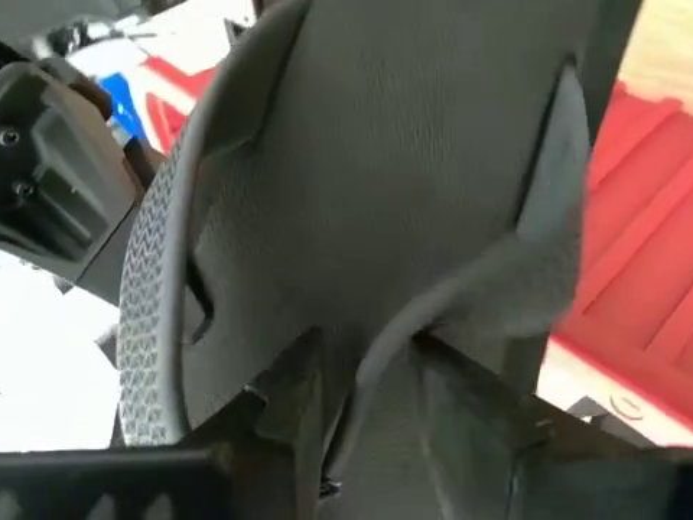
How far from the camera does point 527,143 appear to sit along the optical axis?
0.365 feet

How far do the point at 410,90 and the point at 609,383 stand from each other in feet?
0.357

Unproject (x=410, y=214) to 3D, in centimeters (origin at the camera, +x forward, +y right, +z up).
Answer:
(11.3, 1.5, 1.1)

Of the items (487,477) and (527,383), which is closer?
(487,477)

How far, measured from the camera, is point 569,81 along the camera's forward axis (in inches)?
4.29

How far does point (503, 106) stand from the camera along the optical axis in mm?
111

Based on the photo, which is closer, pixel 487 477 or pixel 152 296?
pixel 487 477

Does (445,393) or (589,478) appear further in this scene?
(445,393)

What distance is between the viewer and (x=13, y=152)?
12.3cm

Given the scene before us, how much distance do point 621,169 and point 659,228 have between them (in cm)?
4.2

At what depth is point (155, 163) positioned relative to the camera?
0.526 ft

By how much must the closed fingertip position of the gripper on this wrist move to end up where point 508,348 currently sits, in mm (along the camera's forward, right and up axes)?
(5, 35, -1)

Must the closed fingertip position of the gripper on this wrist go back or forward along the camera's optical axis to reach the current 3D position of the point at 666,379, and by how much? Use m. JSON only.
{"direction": "forward", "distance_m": 0.038}

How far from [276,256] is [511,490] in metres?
0.073

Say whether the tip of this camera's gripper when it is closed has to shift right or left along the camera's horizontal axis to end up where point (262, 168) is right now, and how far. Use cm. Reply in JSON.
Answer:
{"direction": "left", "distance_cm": 2.6}

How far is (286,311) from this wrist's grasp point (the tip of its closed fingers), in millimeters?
21

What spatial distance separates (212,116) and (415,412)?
0.082 metres

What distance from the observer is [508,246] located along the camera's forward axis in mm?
110

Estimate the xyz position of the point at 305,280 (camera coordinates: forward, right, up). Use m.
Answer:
(0.114, -0.010, -0.005)

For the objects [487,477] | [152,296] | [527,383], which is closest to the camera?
[487,477]

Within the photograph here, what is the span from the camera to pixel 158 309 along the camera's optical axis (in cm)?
9.6

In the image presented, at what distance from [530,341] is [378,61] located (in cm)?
7.7

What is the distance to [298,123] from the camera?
11.6cm

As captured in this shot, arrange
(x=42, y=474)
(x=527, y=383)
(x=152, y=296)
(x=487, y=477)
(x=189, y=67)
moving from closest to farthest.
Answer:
(x=42, y=474), (x=487, y=477), (x=152, y=296), (x=527, y=383), (x=189, y=67)

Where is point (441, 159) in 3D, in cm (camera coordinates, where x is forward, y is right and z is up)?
(11.2, 2.2, 2.4)

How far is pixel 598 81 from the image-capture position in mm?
113

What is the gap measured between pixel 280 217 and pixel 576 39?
0.263ft
